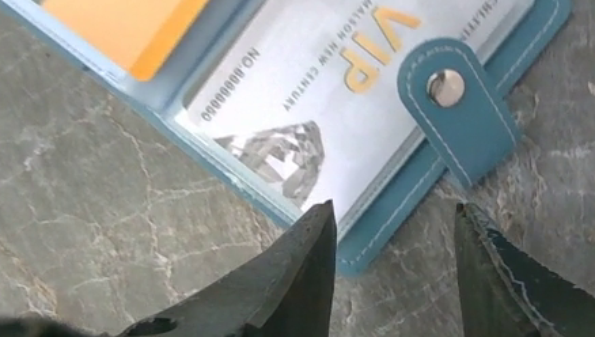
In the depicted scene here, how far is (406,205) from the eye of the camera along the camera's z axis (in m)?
0.17

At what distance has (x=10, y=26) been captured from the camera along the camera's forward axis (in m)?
0.19

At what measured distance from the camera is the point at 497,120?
0.15m

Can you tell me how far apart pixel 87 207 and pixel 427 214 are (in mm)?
104

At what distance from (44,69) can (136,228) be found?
0.06m

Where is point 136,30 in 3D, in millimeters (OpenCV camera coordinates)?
(-43, -38, 168)

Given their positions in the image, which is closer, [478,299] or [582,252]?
[478,299]

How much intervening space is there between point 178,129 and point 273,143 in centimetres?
2.8

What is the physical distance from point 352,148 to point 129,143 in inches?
2.73

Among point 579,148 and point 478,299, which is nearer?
point 478,299

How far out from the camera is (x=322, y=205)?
0.467 ft

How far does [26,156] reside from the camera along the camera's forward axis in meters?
0.20

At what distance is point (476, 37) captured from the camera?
155 mm

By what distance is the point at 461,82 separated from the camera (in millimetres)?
141

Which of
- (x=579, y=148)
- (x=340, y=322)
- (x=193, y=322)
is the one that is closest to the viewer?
(x=193, y=322)

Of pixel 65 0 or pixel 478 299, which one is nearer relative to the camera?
pixel 478 299

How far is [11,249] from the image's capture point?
0.20m

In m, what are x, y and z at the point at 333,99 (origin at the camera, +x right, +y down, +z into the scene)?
(0.010, -0.019, 0.164)

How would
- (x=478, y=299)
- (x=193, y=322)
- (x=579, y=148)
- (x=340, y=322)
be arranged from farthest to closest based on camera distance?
(x=340, y=322)
(x=579, y=148)
(x=478, y=299)
(x=193, y=322)

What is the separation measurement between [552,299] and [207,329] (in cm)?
4.8

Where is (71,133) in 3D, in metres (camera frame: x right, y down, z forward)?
(-0.067, -0.011, 0.191)

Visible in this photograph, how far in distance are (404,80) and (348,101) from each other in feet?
0.08

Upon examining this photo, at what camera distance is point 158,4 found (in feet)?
0.55
